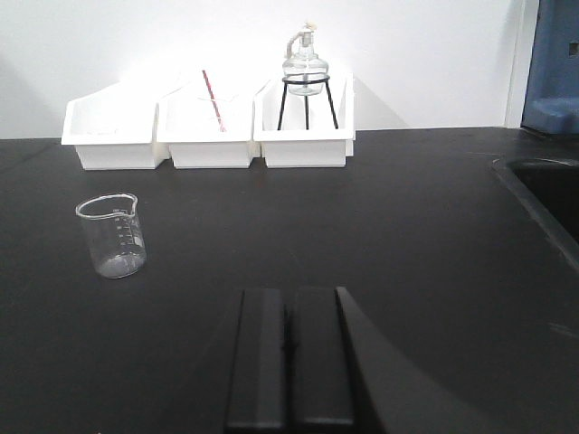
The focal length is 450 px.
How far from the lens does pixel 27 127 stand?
100.3 cm

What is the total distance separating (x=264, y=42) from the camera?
2.842 ft

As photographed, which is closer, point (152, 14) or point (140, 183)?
point (140, 183)

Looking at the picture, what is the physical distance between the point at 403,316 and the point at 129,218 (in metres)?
0.277

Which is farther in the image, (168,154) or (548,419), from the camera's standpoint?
(168,154)

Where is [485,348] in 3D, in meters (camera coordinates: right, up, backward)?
(0.150, -0.111, -0.345)

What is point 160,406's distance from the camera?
1.032 ft

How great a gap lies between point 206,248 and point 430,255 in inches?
9.70

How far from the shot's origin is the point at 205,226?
22.24 inches

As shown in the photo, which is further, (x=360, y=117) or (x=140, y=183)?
(x=360, y=117)

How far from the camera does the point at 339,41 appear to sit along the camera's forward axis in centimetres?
85.0

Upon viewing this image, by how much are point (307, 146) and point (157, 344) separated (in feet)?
1.382

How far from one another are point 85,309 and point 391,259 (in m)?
0.304

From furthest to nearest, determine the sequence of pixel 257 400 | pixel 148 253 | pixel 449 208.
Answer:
pixel 449 208, pixel 148 253, pixel 257 400

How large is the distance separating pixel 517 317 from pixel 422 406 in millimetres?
354

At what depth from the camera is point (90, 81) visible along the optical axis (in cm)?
94.1

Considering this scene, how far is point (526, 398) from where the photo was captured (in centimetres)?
30.2

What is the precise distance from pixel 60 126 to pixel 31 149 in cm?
10.0

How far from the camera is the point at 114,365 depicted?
0.353m

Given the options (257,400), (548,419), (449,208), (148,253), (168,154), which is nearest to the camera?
(257,400)

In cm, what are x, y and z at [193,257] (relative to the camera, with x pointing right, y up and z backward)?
(-10.6, -6.0, -49.8)

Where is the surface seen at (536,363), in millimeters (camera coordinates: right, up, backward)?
(179, -117, -328)

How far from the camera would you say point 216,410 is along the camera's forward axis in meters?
0.072
